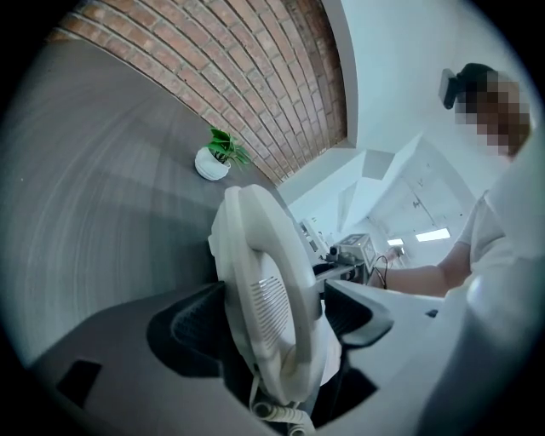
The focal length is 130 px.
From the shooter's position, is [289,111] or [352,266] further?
[289,111]

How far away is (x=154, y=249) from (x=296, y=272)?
0.115 m

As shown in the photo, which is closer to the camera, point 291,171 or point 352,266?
point 352,266

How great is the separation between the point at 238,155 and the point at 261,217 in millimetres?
168

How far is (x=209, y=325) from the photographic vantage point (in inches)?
2.89

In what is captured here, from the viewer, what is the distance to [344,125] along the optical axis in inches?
28.32

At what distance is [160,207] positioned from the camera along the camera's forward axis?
107 mm

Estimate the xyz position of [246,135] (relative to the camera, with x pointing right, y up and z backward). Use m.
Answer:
(-0.128, 0.410, -0.559)

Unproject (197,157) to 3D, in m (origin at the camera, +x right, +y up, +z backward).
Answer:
(-0.122, 0.101, -0.179)

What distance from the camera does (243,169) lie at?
46.7 cm

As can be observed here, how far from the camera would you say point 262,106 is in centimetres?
46.8

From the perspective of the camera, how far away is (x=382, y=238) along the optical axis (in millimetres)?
4223

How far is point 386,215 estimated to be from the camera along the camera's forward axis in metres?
3.597

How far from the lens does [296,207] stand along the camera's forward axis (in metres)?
1.019

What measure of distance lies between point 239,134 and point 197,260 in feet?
2.037

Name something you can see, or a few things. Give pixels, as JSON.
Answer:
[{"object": "coiled cord", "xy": [281, 415]}, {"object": "desk telephone", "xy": [264, 281]}]

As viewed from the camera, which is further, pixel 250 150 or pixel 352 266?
pixel 250 150

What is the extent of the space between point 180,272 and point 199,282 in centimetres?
2.0
